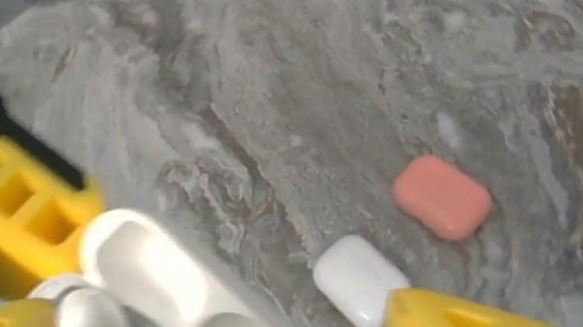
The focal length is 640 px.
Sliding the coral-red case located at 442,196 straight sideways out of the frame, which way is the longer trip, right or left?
left
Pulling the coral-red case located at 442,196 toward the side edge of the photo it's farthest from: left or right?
left
